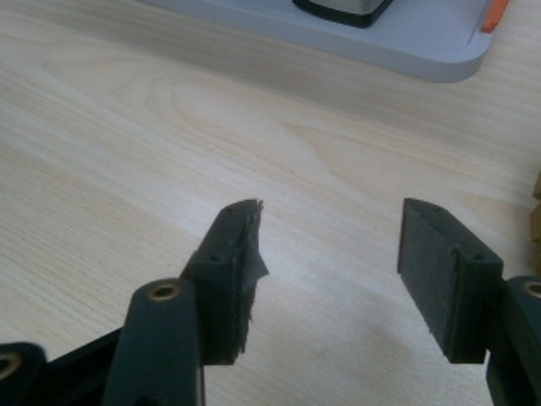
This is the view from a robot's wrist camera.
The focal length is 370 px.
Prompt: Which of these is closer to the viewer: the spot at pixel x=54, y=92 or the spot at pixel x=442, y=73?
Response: the spot at pixel x=442, y=73

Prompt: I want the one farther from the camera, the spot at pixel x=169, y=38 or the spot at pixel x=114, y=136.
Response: the spot at pixel x=169, y=38

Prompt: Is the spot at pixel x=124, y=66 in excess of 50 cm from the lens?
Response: nope

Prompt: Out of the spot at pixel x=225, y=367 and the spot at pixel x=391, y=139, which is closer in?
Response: the spot at pixel x=225, y=367

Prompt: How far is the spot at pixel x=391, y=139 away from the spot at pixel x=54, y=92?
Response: about 18.4 cm

